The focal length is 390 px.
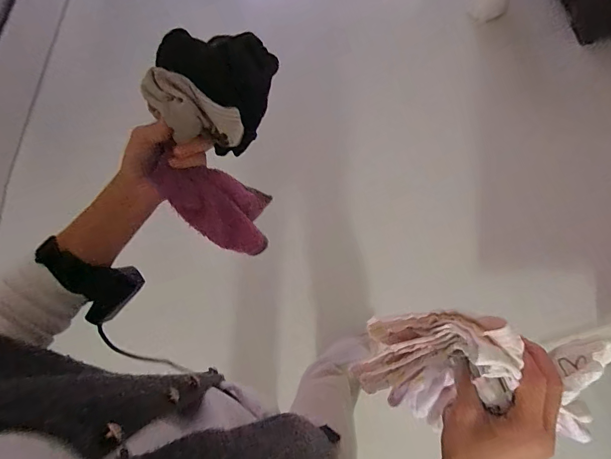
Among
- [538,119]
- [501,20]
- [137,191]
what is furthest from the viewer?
[501,20]

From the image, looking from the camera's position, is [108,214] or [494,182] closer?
[108,214]

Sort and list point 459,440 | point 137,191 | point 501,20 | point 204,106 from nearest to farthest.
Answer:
point 459,440, point 204,106, point 137,191, point 501,20

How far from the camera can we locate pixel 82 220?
0.420 metres

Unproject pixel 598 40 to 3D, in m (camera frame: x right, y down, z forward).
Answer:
(1.267, -0.819, 1.672)

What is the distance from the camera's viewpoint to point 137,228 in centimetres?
43.6

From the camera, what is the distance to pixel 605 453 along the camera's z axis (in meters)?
1.209

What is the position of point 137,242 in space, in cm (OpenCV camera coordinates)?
(-35.0, 2.7, 80.7)

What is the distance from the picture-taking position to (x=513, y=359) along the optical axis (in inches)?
11.76

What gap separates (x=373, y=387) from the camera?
0.437 m

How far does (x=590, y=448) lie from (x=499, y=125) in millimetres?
1267

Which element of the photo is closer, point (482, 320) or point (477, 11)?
point (482, 320)

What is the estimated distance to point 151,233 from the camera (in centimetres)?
80.5

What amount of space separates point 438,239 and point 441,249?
51mm

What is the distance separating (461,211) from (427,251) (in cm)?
23.3

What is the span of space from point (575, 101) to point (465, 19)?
2.314 ft

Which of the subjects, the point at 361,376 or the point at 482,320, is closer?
the point at 482,320

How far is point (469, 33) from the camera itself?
6.242 feet

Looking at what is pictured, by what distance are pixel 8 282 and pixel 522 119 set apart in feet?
6.111

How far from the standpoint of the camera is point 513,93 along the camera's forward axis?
1.716 meters

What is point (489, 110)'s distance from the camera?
1.760 m

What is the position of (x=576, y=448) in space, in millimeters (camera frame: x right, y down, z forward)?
(907, 732, 1291)

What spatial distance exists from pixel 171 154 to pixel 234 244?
0.465 ft
